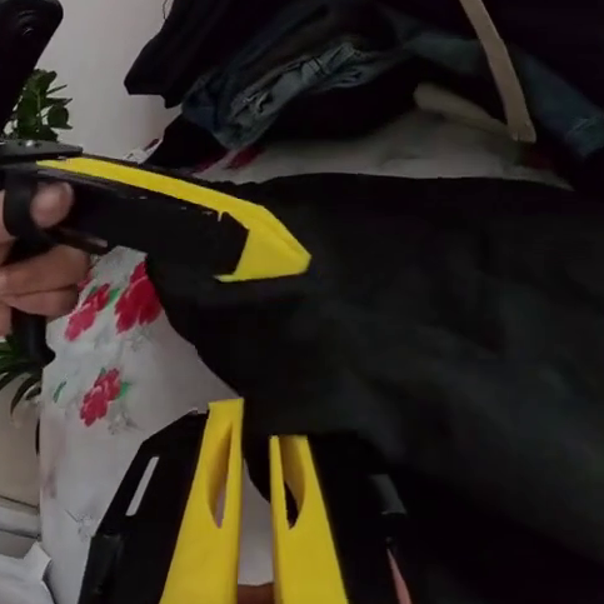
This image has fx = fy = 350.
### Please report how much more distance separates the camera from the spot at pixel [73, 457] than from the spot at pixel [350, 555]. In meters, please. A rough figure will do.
0.27

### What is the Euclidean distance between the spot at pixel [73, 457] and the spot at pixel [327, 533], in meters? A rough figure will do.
0.40

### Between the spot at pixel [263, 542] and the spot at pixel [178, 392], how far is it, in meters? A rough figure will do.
0.17

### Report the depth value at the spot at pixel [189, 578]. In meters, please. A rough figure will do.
0.05

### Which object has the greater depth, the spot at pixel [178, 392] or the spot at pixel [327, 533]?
spot at pixel [178, 392]

